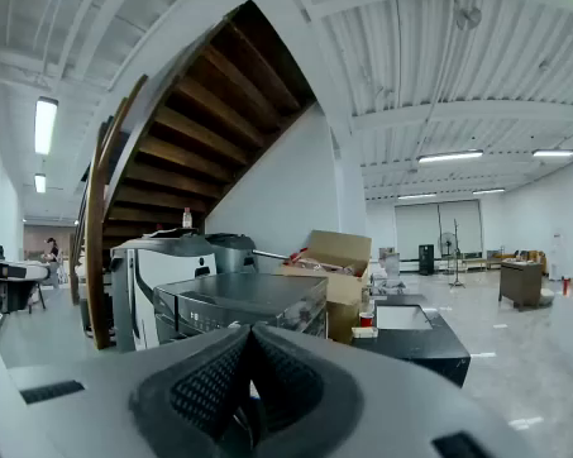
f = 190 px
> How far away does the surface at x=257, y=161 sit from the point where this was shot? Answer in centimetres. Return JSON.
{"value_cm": 200.9}
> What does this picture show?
It shows a wide-angle view from a gripper in a large white room, with equipment and an open cardboard box near a wooden staircase.
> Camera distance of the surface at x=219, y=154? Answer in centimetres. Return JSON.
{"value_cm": 171.5}
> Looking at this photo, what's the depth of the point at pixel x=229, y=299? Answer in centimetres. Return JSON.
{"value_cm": 55.4}
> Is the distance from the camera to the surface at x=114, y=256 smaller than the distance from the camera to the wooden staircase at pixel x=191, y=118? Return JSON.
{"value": true}
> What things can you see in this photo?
There is a wooden staircase, an open cardboard box, dark and white equipment, a bottle, a standing fan, a desk, ceiling lights and a dark gripper.
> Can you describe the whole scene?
A dark gripper is at the bottom of a wide-angle view of a large indoor space with white walls, a ribbed white ceiling and long lights. Bulky dark and white equipment and an open cardboard box sit in the middle, with a wooden staircase rising above them. A person is in the background on the left, and on the right a shiny floor leads to a desk, a standing fan and other items.
